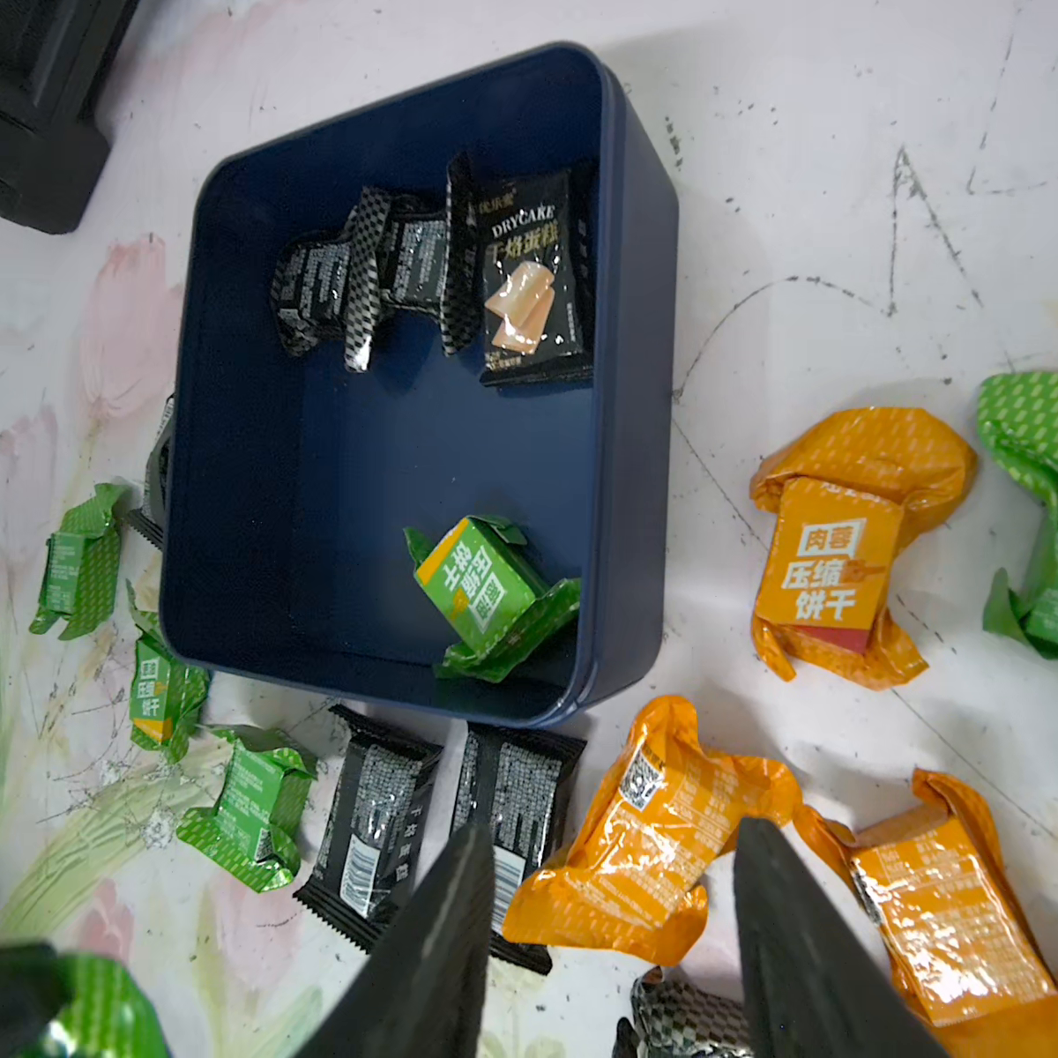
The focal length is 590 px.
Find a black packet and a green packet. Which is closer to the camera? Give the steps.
Black packet: pixel (353, 890), depth ≈ 23.0 cm
Green packet: pixel (242, 831), depth ≈ 25.9 cm
Compare the depths: 23.0 < 25.9
Answer: black packet
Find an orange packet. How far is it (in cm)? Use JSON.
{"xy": [612, 894], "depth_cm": 17.9}
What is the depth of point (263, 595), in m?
0.267
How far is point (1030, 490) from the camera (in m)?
0.167
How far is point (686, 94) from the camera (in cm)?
21.9
